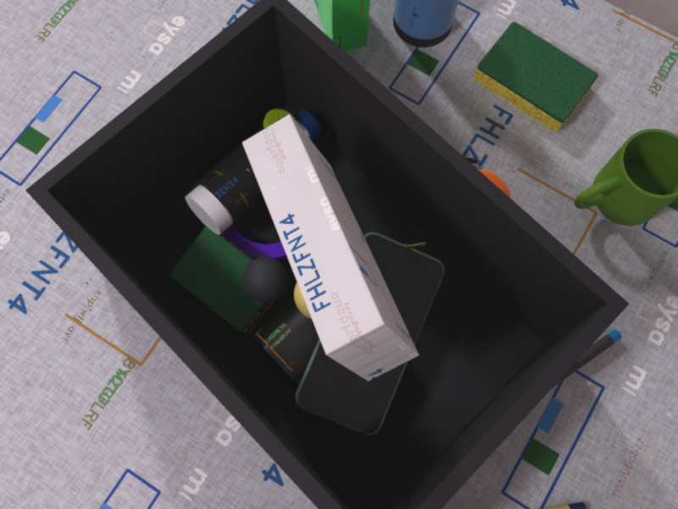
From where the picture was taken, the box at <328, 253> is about 472 mm away.
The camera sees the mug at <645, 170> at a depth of 732 mm.
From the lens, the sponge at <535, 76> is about 738 mm away.
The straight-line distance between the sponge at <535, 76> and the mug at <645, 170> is 148 mm.
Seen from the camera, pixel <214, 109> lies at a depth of 648 mm.
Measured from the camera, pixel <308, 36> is 587 mm away.
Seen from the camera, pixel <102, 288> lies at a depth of 698 mm.
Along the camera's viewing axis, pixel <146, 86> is 764 mm out.
